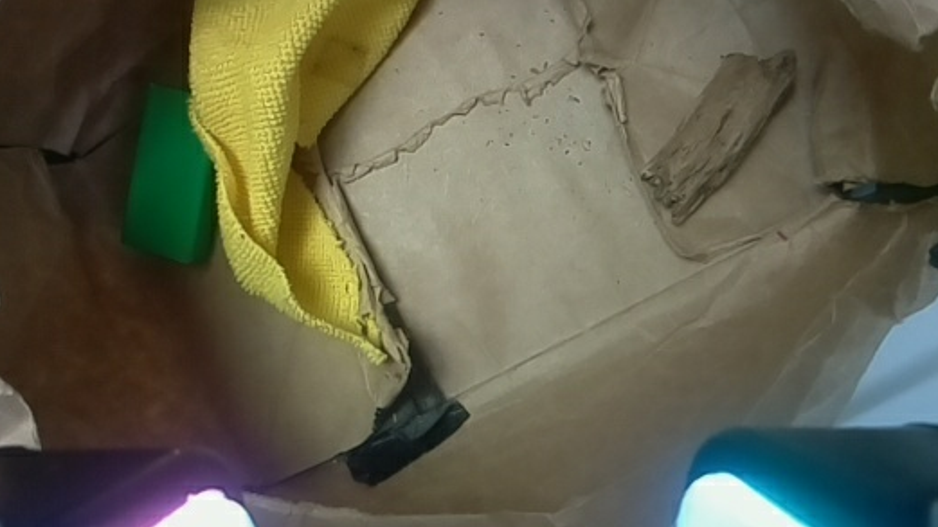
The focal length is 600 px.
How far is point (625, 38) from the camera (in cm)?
20.7
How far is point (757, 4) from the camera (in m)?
0.20
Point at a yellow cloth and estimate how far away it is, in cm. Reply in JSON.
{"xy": [297, 56], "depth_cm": 18.4}
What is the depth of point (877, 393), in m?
0.21
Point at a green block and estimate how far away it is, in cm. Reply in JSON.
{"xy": [170, 177], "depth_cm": 21.3}
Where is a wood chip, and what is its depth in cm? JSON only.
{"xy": [719, 135], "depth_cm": 20.4}
